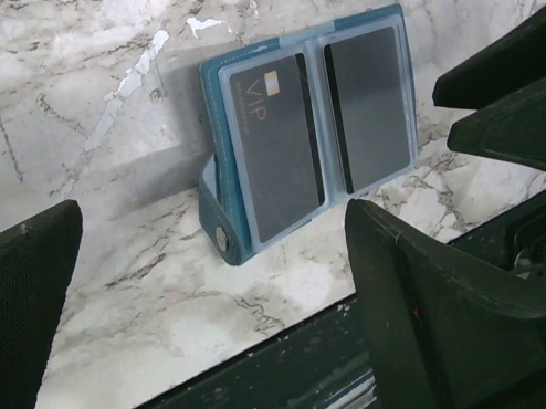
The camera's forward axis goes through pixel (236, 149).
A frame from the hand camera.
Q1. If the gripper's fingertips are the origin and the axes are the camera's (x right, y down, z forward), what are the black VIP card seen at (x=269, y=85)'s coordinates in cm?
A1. (2.3, -4.9, 8.3)

